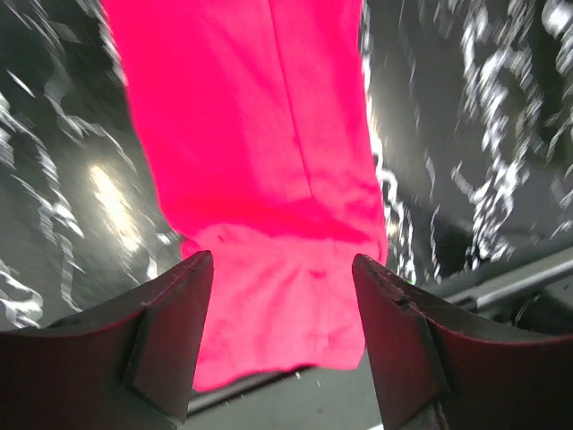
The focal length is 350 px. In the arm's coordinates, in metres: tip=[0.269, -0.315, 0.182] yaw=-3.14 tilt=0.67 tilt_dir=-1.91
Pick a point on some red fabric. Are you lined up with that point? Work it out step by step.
Red fabric: at (245, 89)
Where the gripper would land, going straight down: (237, 198)
Offset right in the image ≈ 0.008 m
Offset up in the image ≈ 0.088 m
Image right, in the arm's axes = (cos(yaw), sin(yaw)) = (cos(-3.14), sin(-3.14)) = (-1.000, -0.002)
Image up, in the arm's axes = (-sin(yaw), cos(yaw)) = (0.002, -1.000)
Move = offset right * image right + offset up * image up = 0.008 * (-1.000, -0.002) + 0.088 * (0.002, -1.000) = (-0.008, -0.088) m
Target = tip + move = (0.269, -0.315) + (-0.008, -0.088) = (0.261, -0.403) m
Distance to move = sqrt((-0.008)^2 + (-0.088)^2) = 0.088 m
Lined up (within 0.02 m)? 0.088 >= 0.02, so no
